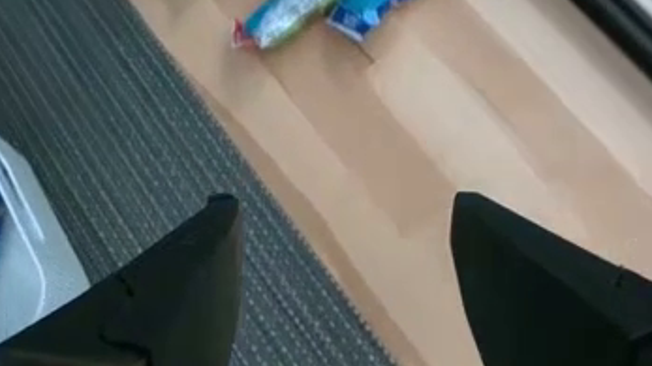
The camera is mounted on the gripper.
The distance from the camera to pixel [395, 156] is 369 millimetres.
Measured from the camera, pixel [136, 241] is 358 millimetres away.
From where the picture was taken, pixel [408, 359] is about 344 millimetres away.
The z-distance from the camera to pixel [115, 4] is 390 millimetres.
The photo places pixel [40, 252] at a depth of 287 millimetres.
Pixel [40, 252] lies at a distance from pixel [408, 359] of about 197 millimetres.
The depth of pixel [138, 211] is 361 millimetres.
